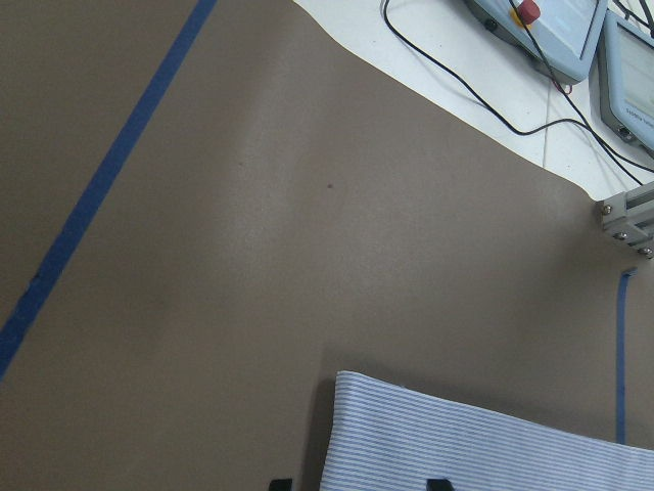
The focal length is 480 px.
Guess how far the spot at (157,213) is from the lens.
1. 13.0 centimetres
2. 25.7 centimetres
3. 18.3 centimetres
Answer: 2. 25.7 centimetres
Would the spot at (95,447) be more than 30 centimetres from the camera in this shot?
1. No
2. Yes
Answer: 1. No
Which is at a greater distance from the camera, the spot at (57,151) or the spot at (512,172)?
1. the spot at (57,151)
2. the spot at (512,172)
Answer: 2. the spot at (512,172)
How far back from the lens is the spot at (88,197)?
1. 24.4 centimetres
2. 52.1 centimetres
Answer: 1. 24.4 centimetres
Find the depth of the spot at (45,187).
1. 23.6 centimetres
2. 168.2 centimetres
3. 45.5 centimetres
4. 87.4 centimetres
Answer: 1. 23.6 centimetres
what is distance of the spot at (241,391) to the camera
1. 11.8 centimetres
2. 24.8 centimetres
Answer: 2. 24.8 centimetres
